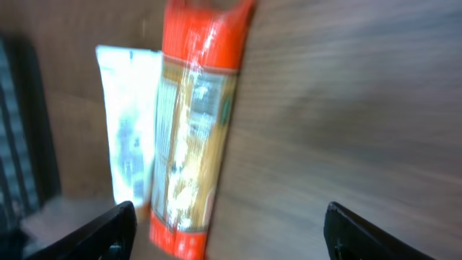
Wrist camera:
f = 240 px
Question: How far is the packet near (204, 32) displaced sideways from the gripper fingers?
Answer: left by 21 mm

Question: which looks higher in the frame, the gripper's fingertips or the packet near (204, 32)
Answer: the packet near (204, 32)

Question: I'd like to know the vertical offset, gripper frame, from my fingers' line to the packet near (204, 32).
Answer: up by 64 mm

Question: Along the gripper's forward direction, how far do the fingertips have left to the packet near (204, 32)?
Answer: 138 mm

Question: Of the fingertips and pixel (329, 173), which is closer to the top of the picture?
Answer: pixel (329, 173)

